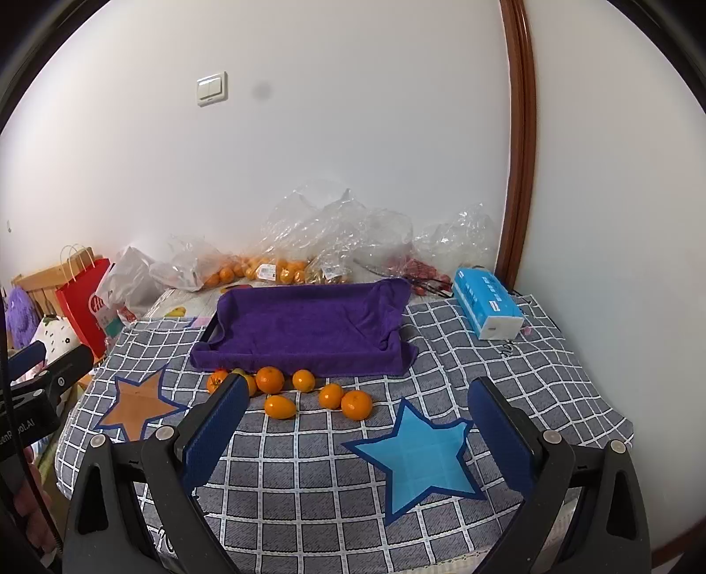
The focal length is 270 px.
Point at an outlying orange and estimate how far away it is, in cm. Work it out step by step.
Location: (356, 404)
Edge pixels: (340, 405), (373, 405)
Span in pixels = 373 - 340 = 33 px
True span ≈ 4.0 cm
Depth = focal length · true span / span in pixels = 270 · 4.0 / 33 = 32.7 cm
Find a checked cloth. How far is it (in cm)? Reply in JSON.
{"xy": [309, 477], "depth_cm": 25.2}
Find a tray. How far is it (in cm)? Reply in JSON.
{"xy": [305, 327], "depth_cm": 48.3}
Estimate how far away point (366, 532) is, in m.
0.201
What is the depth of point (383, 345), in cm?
43.0
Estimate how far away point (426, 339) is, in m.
0.449
